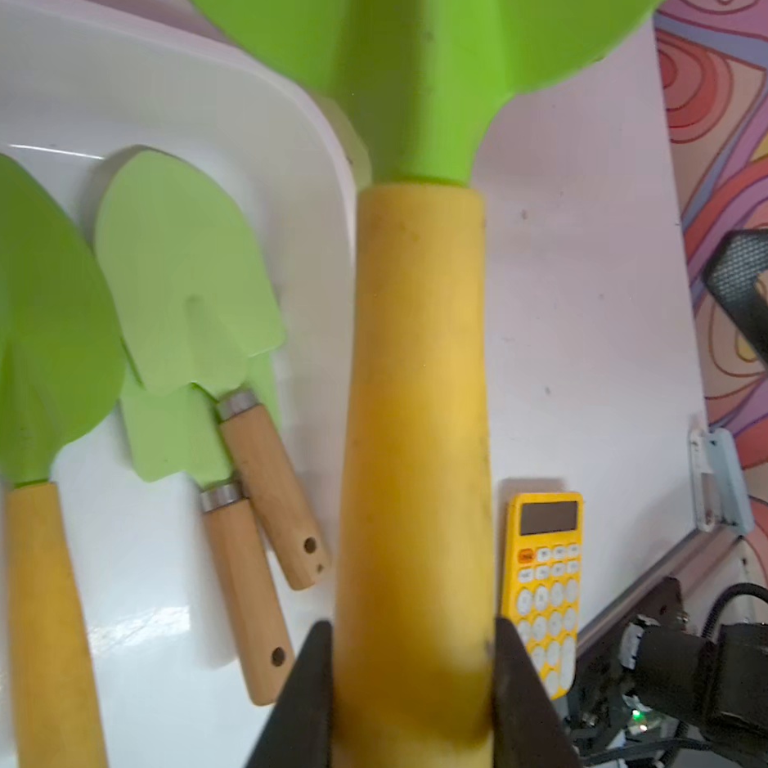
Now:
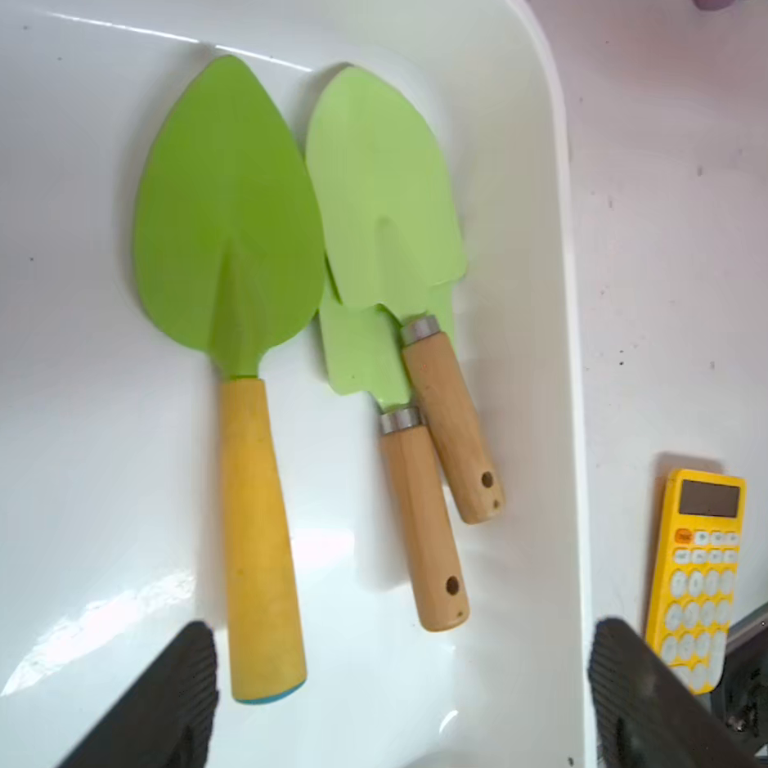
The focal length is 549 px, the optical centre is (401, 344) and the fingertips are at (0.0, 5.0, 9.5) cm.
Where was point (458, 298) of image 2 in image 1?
[279, 365]
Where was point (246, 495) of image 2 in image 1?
[34, 608]
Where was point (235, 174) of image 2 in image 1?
[10, 275]
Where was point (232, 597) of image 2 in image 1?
[20, 722]
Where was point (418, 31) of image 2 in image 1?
[209, 118]
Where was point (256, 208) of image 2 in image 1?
[38, 305]
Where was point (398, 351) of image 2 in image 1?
[215, 426]
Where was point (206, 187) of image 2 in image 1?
out of view
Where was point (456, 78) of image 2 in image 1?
[258, 158]
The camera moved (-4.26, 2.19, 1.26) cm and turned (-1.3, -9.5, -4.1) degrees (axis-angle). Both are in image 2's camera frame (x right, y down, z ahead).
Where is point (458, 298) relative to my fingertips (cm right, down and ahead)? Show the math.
Match in image 1: (279, 365)
Lens distortion: small
With the camera's turn undone = (279, 365) rotated by (1.3, 9.5, 4.1) degrees = (371, 347)
Parallax in x = 371 − 458 = -87 px
Pixels from centre = 371 − 401 = -30 px
Depth = (focal length × move right − pixels from centre × move ahead) ÷ parallax = (549 × (-4.26) − (-30) × 1.26) ÷ (-87) = (-2338.74 − (-37.8)) ÷ (-87) = -2300.94 ÷ (-87) = 26.4 cm
Right of the camera = (x − centre x) × depth ÷ focal length = (458 − 401) × 26.4 ÷ 549 = 2.7 cm
Down from the camera = (y − centre y) × depth ÷ focal length = (298 − 344) × 26.4 ÷ 549 = -2.2 cm
From the fingertips = (right, down, depth) − fingertips = (2.7, -2.2, 26.4) − (0.0, 5.0, 9.5) = (2.7, -7.2, 16.9) cm
Between the fingers? no
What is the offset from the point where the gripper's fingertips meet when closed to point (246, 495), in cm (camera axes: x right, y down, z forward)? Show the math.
Match in image 1: (34, 608)
Lens distortion: small
With the camera's turn undone = (34, 608) rotated by (1.3, 9.5, 4.1) degrees = (141, 549)
Parallax in x = 141 − 246 = -105 px
Pixels from centre = 141 − 401 = -260 px
Depth = (focal length × move right − pixels from centre × move ahead) ÷ parallax = (549 × (-4.26) − (-260) × 1.26) ÷ (-105) = (-2338.74 − (-327.6)) ÷ (-105) = -2011.14 ÷ (-105) = 19.2 cm
Right of the camera ≈ -5.4 cm
Down from the camera ≈ 4.9 cm
From the fingertips = (right, down, depth) − fingertips = (-5.4, 4.9, 19.2) − (0.0, 5.0, 9.5) = (-5.4, -0.1, 9.7) cm
Between the fingers? no
